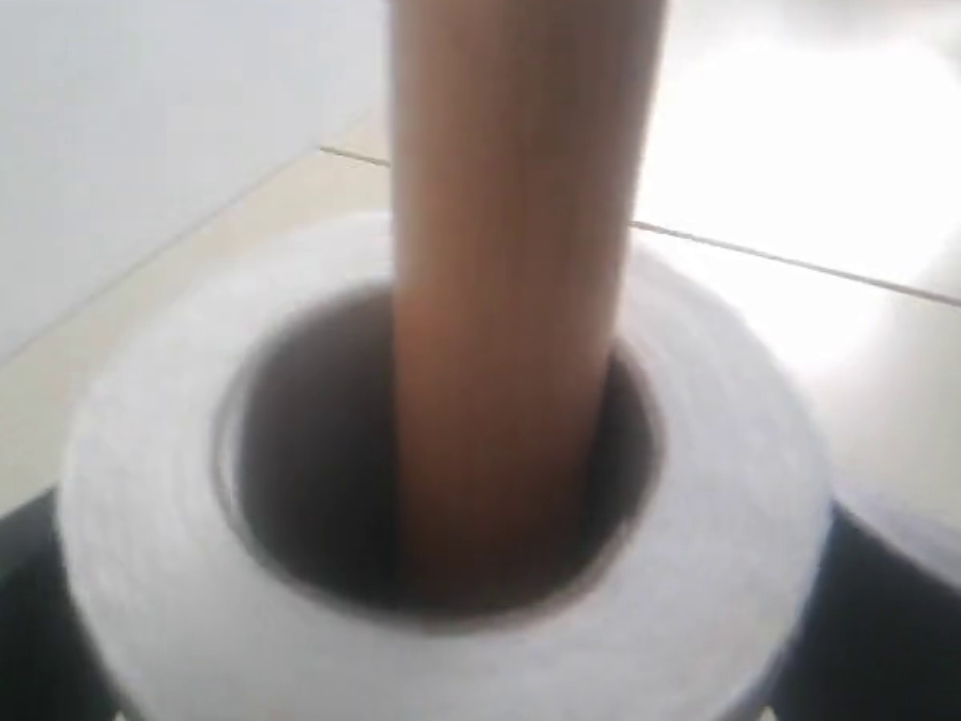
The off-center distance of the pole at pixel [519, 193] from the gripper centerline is 5mm to the right.
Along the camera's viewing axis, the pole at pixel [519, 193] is 66mm out.
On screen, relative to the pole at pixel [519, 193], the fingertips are lower.
